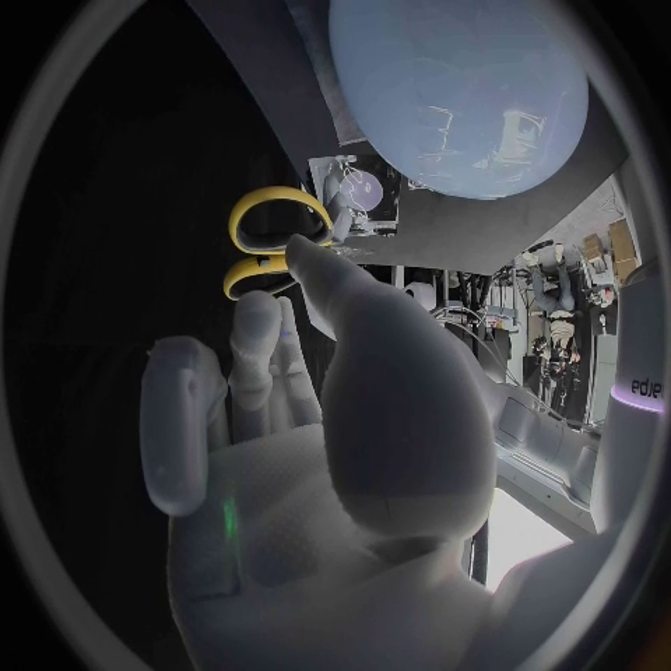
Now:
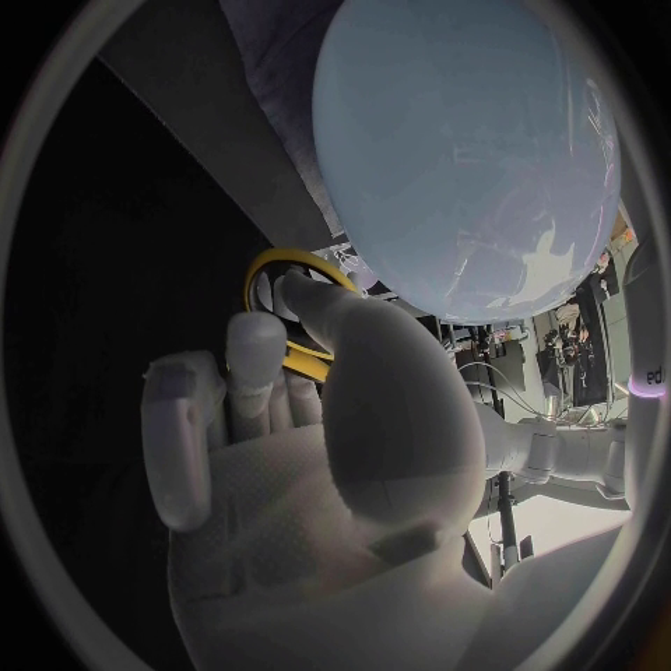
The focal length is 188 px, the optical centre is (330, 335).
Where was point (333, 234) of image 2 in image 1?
[340, 141]
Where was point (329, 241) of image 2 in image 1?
[335, 149]
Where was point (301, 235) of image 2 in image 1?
[309, 137]
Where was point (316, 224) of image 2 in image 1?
[326, 129]
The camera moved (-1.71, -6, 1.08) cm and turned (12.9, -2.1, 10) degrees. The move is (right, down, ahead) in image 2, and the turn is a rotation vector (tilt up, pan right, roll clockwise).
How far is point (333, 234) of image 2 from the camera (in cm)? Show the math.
Match in image 1: (340, 141)
Lens distortion: too large to triangulate
Depth ≈ 27.7 cm
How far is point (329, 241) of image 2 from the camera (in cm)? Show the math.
Match in image 1: (335, 149)
Lens distortion: too large to triangulate
Depth ≈ 29.2 cm
